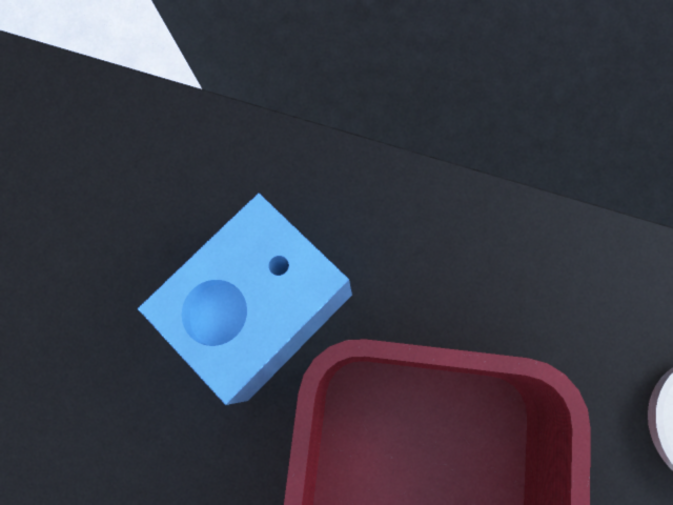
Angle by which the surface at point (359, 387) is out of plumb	90°
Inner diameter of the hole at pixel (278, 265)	0.4 inches
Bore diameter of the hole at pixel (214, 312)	1.3 inches
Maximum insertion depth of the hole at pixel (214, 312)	0.5 inches
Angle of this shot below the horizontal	76°
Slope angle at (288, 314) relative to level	0°
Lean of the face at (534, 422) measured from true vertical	0°
